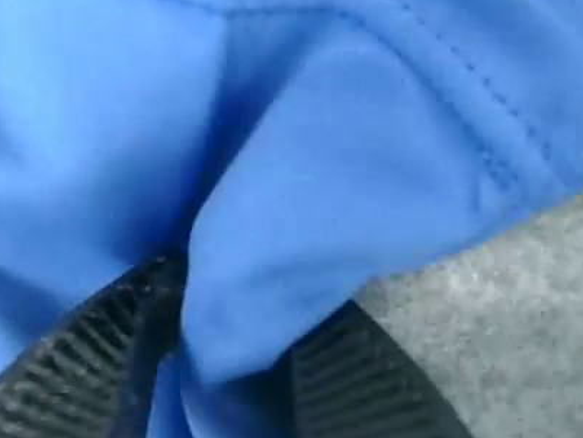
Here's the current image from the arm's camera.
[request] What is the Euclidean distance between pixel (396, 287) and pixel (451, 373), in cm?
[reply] 1.9 cm.
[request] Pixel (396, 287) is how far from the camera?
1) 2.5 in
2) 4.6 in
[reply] 2)
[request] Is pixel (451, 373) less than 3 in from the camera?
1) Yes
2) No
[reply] 2)
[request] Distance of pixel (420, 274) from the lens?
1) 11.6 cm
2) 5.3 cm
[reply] 1)
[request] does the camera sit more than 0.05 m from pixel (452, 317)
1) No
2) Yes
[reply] 2)
